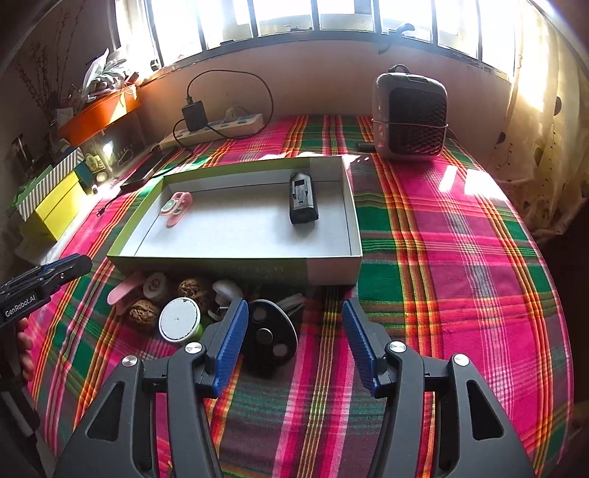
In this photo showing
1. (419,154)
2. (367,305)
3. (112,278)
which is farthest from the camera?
(419,154)

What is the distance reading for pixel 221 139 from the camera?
42.4cm

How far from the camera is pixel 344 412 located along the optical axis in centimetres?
10.9

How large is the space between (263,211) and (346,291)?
123mm

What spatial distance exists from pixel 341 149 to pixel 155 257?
0.989 ft

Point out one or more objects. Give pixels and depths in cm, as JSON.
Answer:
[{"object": "open box", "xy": [236, 270], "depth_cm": 16.2}, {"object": "heater", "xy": [409, 117], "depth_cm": 23.3}, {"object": "black disc", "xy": [271, 338], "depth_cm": 12.6}, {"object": "tabletop", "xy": [460, 235], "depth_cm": 18.8}]

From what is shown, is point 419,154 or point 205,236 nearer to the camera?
point 205,236

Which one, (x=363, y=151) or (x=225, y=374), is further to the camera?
(x=363, y=151)

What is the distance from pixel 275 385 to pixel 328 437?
4.9 cm

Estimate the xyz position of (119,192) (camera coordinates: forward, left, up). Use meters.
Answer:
(0.349, 0.350, 0.110)

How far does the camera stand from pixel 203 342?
0.257 ft

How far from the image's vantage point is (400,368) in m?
0.063

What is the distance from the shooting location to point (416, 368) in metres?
0.060

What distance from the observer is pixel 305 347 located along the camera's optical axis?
142 mm

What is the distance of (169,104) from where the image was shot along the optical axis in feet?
1.535

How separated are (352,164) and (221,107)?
1.334ft

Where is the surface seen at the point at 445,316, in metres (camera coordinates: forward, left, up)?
(0.139, -0.117, -0.053)

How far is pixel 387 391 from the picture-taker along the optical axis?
61 mm
